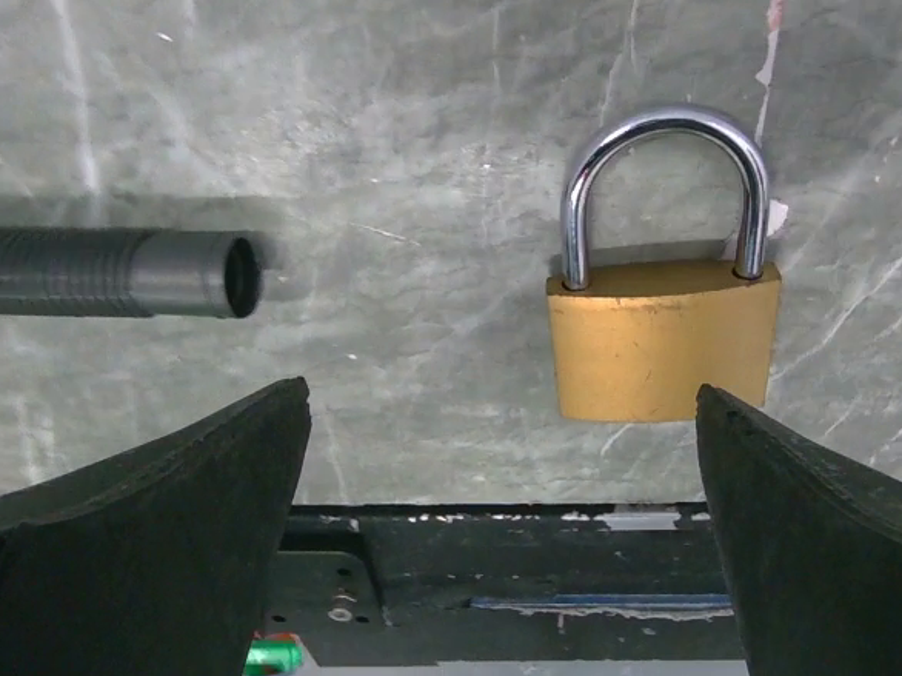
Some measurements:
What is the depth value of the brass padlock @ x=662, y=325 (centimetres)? Around 19.2 cm.
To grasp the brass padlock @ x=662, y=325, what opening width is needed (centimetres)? Around 6.1 cm.
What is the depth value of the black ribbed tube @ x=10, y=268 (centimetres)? Around 18.2 cm.
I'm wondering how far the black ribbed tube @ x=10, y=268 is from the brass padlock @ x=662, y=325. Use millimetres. Around 183 mm.
